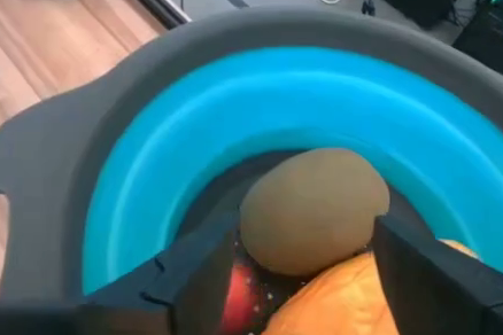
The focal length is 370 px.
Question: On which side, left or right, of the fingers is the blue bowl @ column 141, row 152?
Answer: left

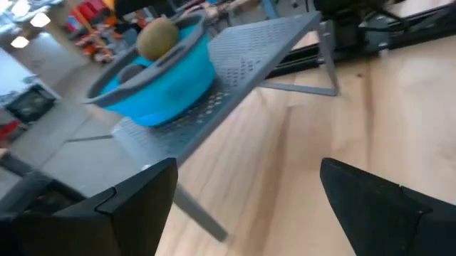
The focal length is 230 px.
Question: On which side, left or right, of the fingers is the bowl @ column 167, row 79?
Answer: left

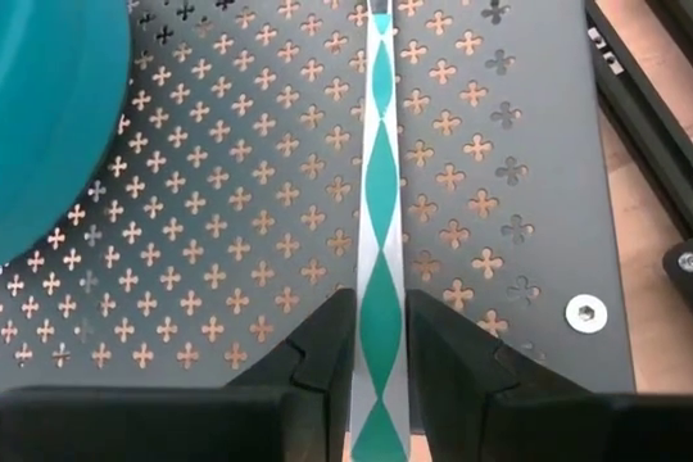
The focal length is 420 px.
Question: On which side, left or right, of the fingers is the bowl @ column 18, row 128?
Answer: left

